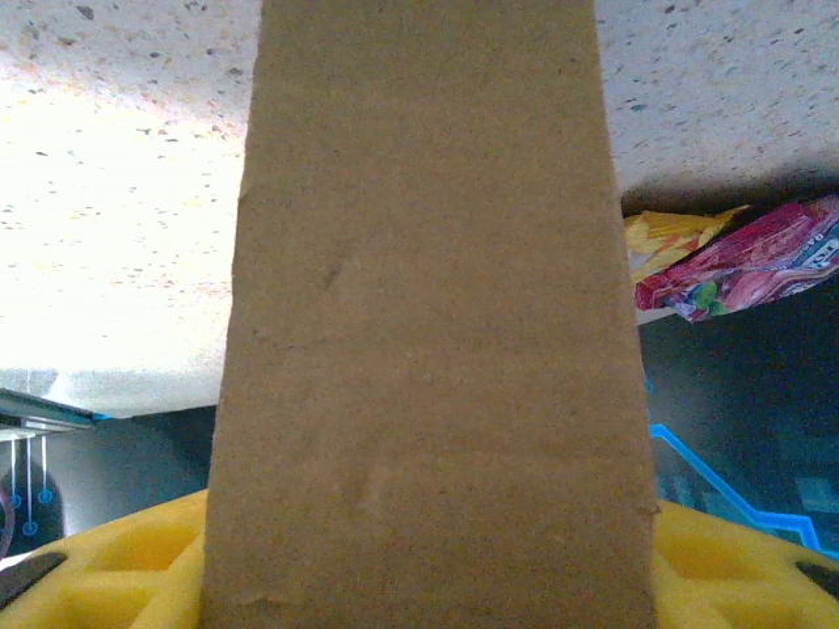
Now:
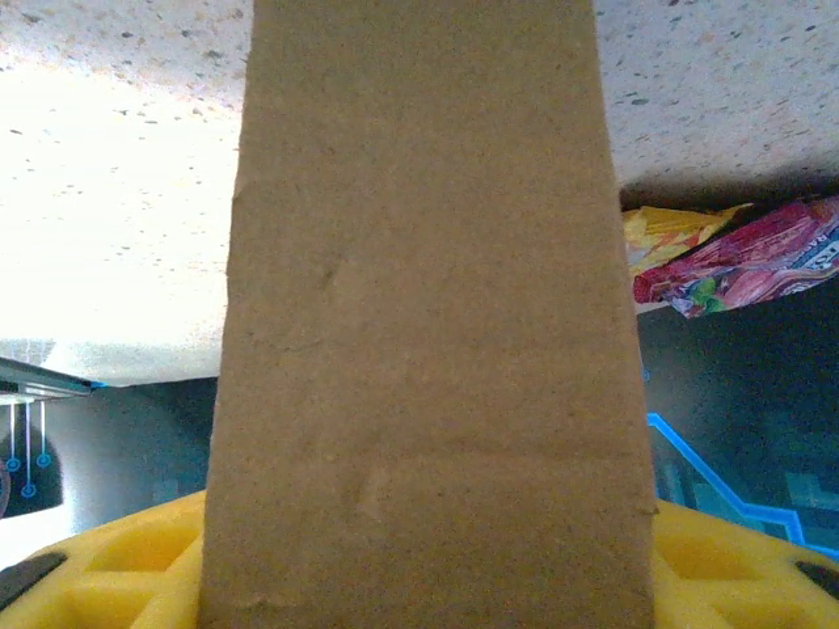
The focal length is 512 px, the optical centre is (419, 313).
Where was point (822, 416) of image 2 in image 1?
[829, 418]
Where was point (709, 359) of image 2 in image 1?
[712, 367]
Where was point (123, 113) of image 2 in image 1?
[146, 132]
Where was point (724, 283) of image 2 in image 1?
[725, 286]
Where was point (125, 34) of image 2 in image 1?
[153, 54]
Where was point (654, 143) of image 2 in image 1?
[653, 148]
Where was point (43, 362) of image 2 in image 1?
[46, 393]
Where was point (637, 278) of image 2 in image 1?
[639, 285]
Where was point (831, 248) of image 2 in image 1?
[828, 246]
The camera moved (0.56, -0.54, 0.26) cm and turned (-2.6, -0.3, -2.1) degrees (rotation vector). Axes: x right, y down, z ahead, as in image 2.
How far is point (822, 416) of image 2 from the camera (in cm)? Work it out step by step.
In image 1: (829, 418)
Lens distortion: small
With the camera's turn undone = (829, 418) rotated by (2.6, 0.3, 2.1) degrees = (826, 409)
Disparity in y = 409 - 416 = -7 px, too small to triangulate
Estimated depth ≈ 49.5 cm
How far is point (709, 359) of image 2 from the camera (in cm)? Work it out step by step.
In image 1: (712, 367)
Lens distortion: small
With the camera's turn undone = (712, 367) rotated by (2.6, 0.3, 2.1) degrees = (713, 354)
Disparity in y = 354 - 359 = -5 px, too small to triangulate
Estimated depth ≈ 61.0 cm
